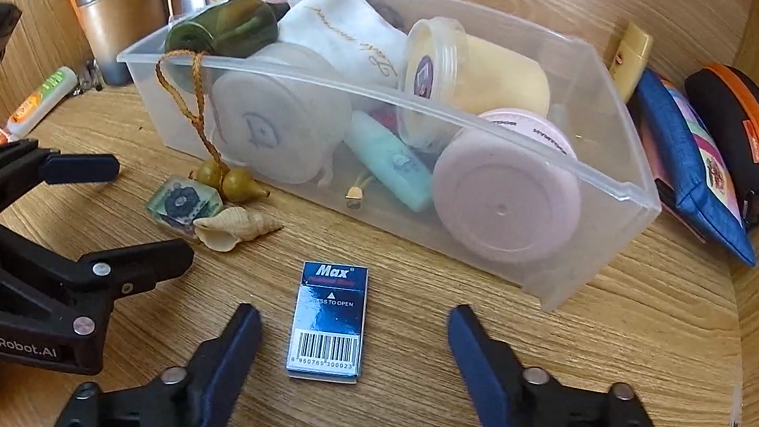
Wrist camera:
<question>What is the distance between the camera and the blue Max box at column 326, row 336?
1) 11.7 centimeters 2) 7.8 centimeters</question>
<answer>1)</answer>
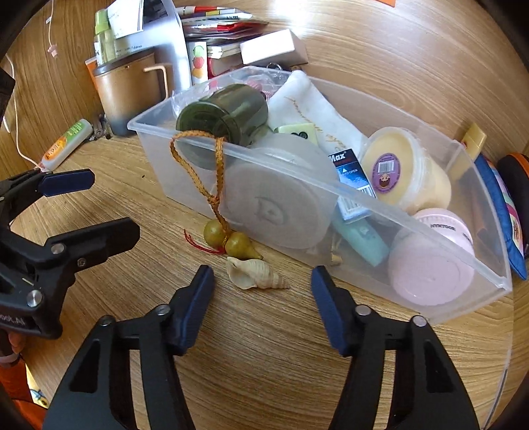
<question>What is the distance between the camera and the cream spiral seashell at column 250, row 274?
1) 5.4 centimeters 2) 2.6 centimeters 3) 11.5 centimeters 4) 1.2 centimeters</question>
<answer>3)</answer>
